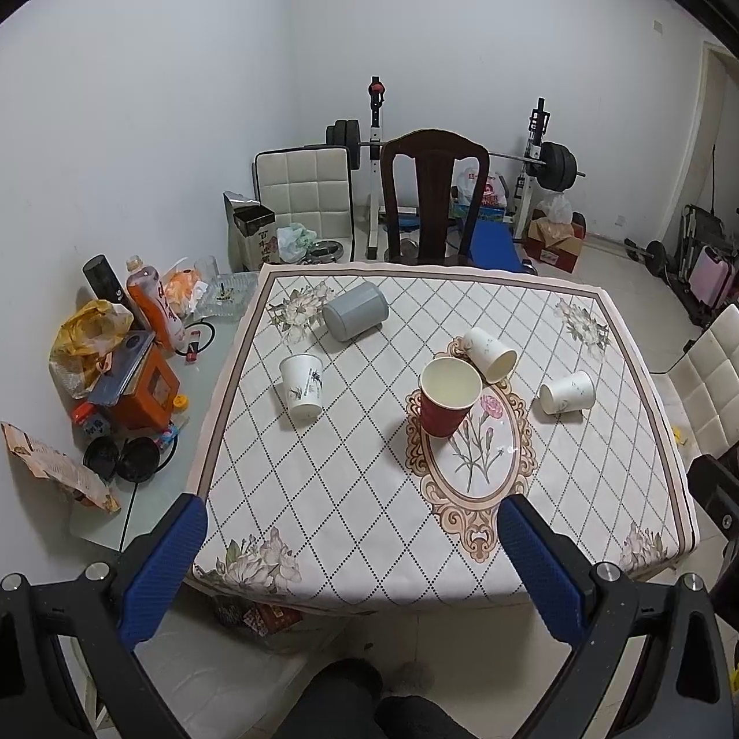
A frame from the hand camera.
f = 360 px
How far is the red cup near (451, 384) away from the grey cup near (354, 311)? 23.8 cm
Any idea how wide the grey cup near (354, 311) is? 8.0 cm
How far is the white padded seat near (306, 186) from where the picture was taken? 130.6 cm
Length of the grey cup near (354, 311)? 11.8 cm
